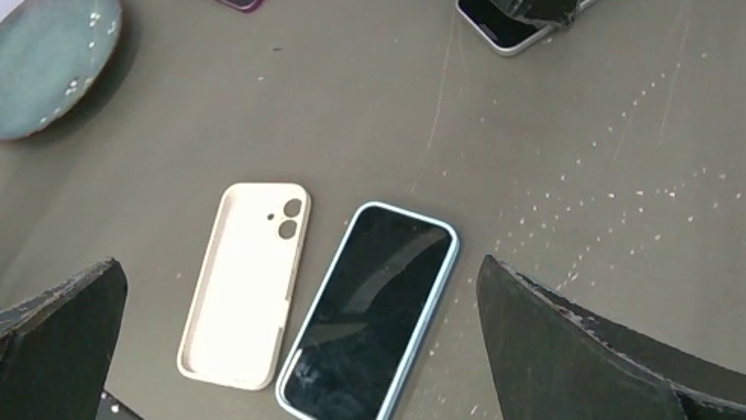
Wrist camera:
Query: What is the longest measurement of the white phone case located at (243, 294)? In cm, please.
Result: around 15 centimetres
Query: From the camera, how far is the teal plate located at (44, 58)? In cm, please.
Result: around 65 centimetres
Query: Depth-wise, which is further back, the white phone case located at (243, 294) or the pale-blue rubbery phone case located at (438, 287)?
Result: the white phone case
